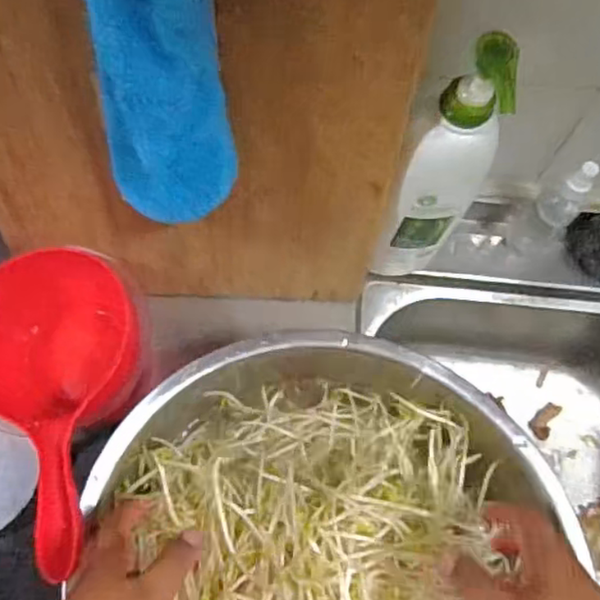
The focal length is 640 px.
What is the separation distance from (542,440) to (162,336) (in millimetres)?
483

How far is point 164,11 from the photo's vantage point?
1.093 feet

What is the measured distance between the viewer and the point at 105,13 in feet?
1.06

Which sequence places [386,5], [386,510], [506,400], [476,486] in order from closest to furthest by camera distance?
[386,5] < [386,510] < [476,486] < [506,400]

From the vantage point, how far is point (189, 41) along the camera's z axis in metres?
0.35

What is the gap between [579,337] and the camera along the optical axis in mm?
817

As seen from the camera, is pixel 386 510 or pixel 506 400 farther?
pixel 506 400

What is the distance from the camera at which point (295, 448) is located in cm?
55.6

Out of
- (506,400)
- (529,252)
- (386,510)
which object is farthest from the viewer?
(506,400)

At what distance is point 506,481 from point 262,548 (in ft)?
0.65

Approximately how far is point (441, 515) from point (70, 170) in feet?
1.31

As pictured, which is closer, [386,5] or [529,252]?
[386,5]

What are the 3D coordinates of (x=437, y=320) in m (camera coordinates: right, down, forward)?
(0.166, 0.024, 0.810)

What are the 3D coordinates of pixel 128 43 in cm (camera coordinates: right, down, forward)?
(-9.5, -14.1, 34.0)

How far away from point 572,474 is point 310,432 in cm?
39.4

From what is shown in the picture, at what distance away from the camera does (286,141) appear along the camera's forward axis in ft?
1.55

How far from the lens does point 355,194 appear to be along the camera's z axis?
519mm

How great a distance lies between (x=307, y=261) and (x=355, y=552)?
9.79 inches

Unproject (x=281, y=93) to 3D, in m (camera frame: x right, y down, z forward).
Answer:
(-0.013, -0.142, 0.433)

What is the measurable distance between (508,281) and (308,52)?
38.6 cm

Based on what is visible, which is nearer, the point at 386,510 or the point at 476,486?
the point at 386,510

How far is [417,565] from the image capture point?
49.1cm

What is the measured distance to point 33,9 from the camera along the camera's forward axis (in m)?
0.37
